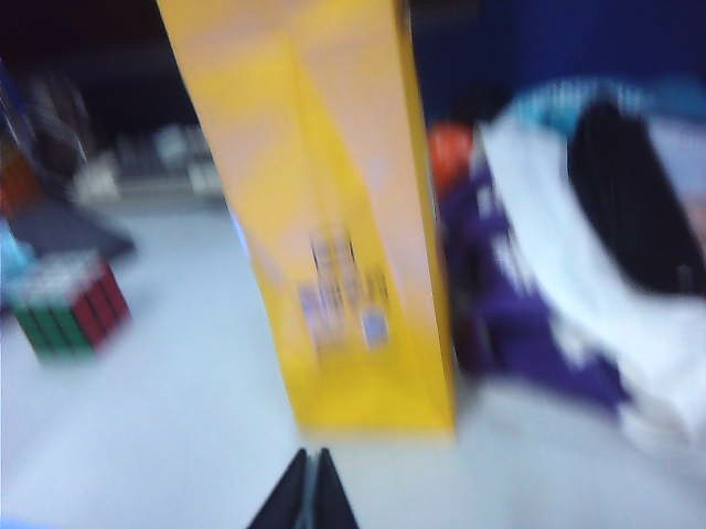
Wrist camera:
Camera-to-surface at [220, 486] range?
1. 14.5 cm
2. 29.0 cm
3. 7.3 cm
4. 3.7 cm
2
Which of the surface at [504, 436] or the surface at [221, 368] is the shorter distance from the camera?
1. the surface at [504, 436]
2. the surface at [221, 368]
1
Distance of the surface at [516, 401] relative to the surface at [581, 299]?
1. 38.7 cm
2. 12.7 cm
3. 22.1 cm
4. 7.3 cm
4
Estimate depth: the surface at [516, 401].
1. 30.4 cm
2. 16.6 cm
1
